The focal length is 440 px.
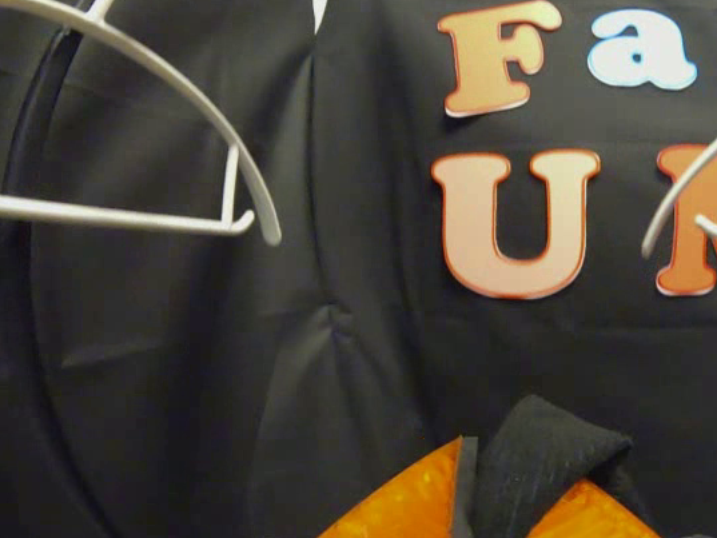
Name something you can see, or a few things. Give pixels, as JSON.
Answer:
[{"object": "black garment", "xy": [542, 457]}]

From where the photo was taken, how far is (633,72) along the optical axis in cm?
64.2

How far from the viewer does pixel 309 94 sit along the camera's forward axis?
101.1cm

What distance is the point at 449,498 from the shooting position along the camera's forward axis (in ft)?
0.33

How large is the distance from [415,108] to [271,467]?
891 mm

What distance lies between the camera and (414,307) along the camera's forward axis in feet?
2.98

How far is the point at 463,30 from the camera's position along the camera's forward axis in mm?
813

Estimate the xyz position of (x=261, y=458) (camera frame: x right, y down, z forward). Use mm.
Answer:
(-207, 395, 720)

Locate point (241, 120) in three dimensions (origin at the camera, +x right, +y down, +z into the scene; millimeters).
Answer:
(-261, -331, 817)

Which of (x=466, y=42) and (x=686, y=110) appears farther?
(x=466, y=42)

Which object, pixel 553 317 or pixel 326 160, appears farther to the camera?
pixel 326 160

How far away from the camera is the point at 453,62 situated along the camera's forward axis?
0.82 m

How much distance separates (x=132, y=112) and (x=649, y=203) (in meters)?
0.88

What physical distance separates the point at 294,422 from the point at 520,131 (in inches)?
31.40

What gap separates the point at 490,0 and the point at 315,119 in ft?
1.77

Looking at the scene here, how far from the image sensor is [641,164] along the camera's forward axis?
63.0cm

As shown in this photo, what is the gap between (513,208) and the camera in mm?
752

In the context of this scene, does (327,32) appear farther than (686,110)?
Yes
